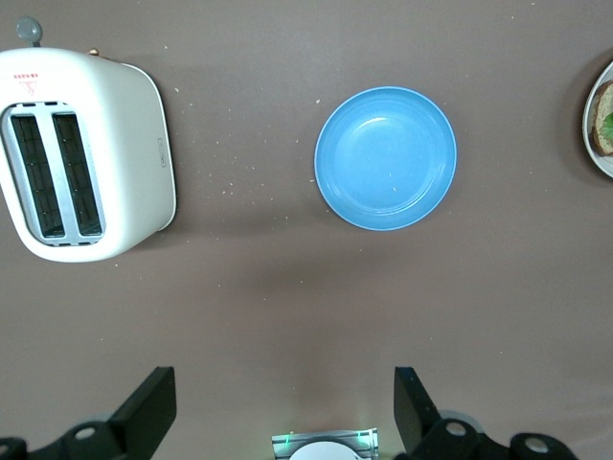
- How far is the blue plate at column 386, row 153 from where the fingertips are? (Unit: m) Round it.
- ~0.42 metres
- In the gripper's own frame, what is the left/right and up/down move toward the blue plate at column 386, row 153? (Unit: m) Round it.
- Right by 0.12 metres, up by 0.14 metres
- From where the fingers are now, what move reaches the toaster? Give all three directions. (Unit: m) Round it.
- Left by 0.24 metres, up by 0.10 metres, forward by 0.26 metres
